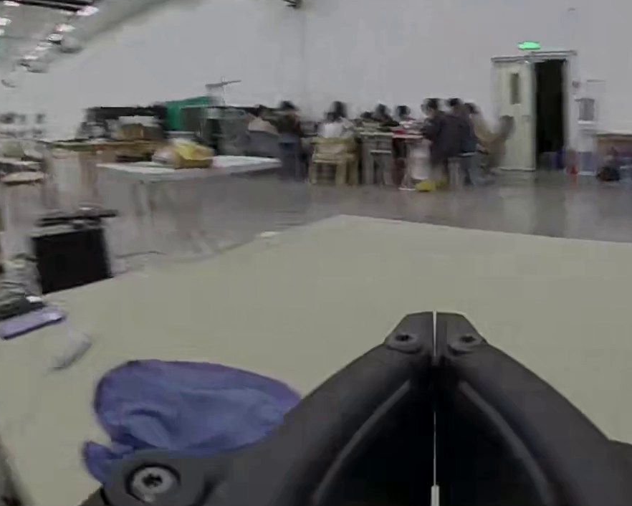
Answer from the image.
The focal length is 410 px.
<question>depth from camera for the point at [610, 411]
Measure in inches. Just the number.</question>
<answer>18.2</answer>
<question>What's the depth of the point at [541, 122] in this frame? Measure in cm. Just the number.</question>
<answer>608.4</answer>
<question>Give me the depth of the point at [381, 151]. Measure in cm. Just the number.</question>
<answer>559.3</answer>
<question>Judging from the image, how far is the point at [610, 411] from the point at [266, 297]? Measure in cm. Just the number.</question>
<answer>75.9</answer>
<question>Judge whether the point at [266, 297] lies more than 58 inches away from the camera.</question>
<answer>No</answer>
